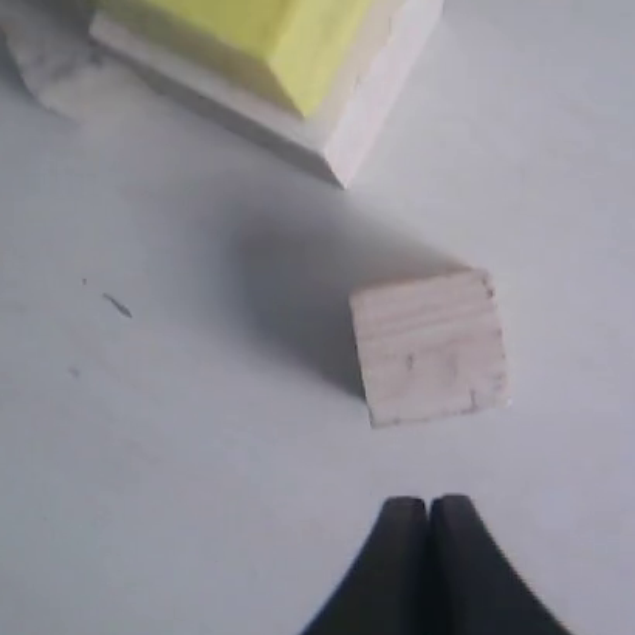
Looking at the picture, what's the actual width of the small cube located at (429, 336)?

0.050 meters.

